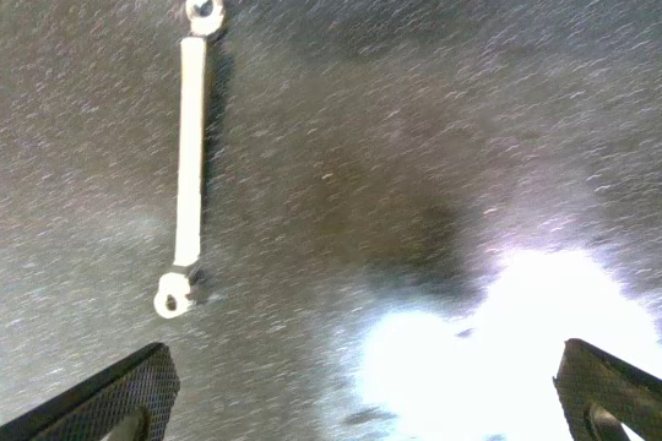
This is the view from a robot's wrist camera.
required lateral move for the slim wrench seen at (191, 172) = left
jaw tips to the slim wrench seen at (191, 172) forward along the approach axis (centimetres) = 14.7
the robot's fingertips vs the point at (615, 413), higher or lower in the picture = higher
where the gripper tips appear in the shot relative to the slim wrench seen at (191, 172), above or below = below
